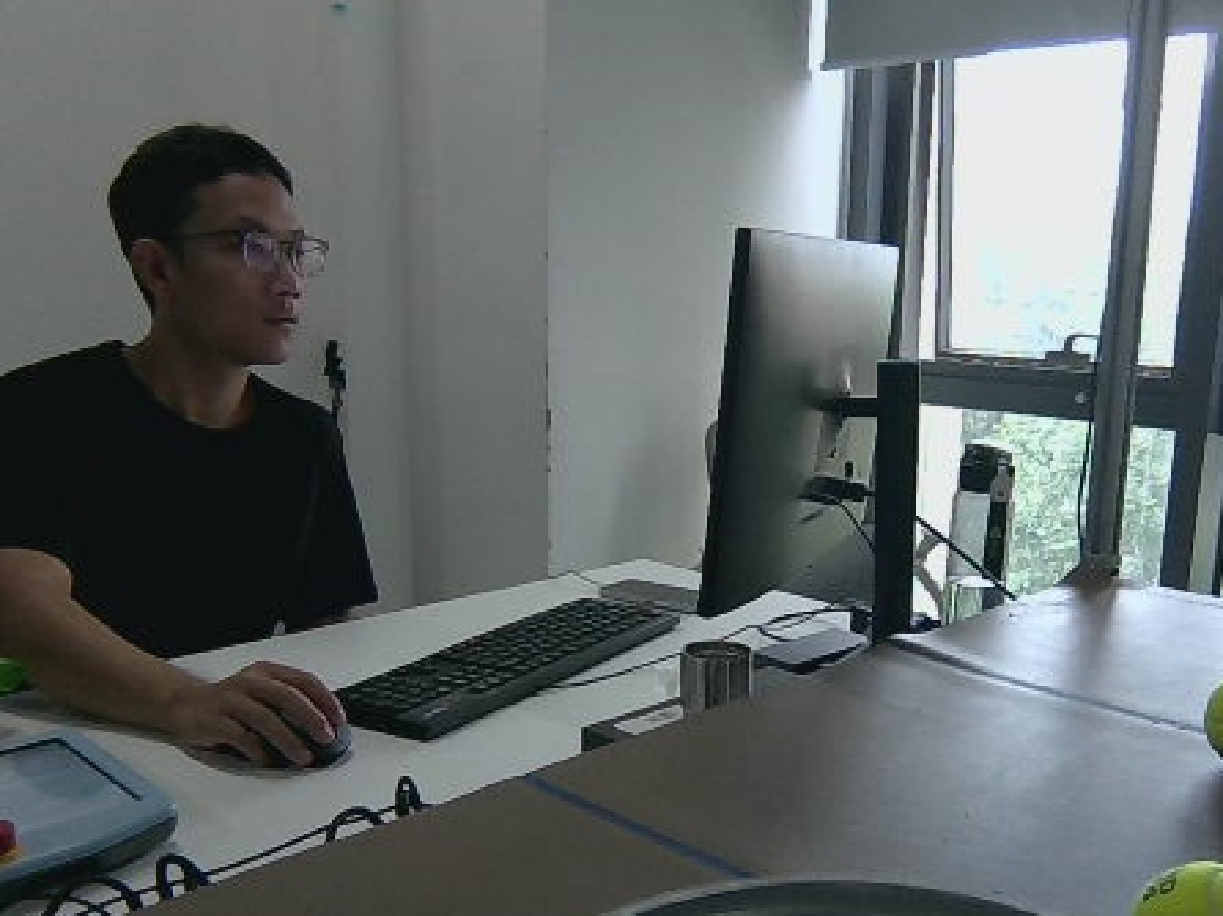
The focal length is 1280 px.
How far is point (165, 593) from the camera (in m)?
1.377
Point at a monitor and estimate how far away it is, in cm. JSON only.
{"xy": [810, 300], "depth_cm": 114.1}
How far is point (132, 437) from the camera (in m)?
1.352
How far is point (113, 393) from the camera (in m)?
1.357
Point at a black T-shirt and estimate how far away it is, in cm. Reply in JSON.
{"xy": [201, 538], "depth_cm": 140.0}
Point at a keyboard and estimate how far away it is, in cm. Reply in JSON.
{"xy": [522, 656], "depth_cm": 132.5}
